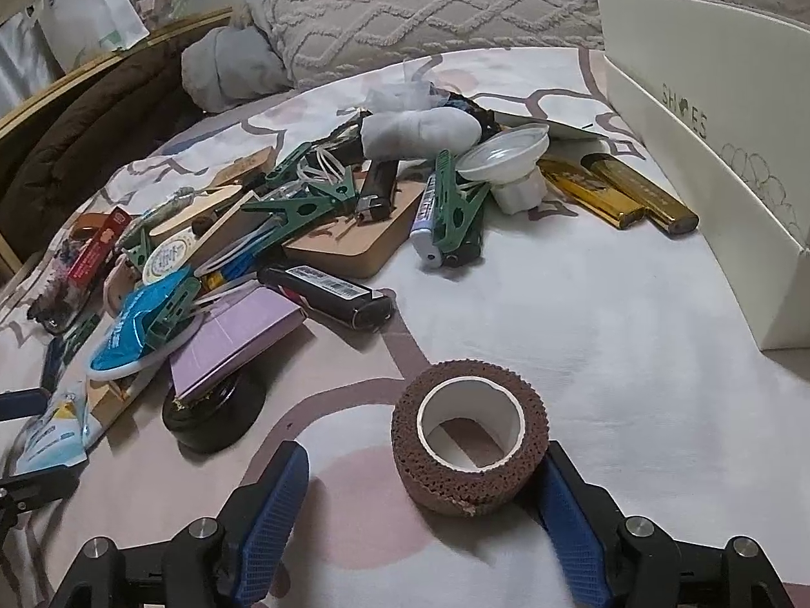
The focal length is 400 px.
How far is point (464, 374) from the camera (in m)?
0.113
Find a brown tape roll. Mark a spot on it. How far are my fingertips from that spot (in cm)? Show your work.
Where the fingertips would meet: pixel (425, 455), depth ≈ 12.9 cm
Brown tape roll: pixel (480, 392), depth ≈ 11.3 cm
Ahead = object depth − fingertip depth = 11.3 − 12.9 = -1.6 cm
Right of the fingertips ≈ 1.6 cm
Down from the fingertips ≈ -2.3 cm
Total distance = √(ahead² + right² + down²) = √((-1.6)² + 1.6² + (-2.3)²) = 3.2 cm
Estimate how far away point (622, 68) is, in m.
0.228
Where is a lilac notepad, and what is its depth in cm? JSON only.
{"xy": [247, 328], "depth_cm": 16.0}
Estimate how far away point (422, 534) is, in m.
0.103
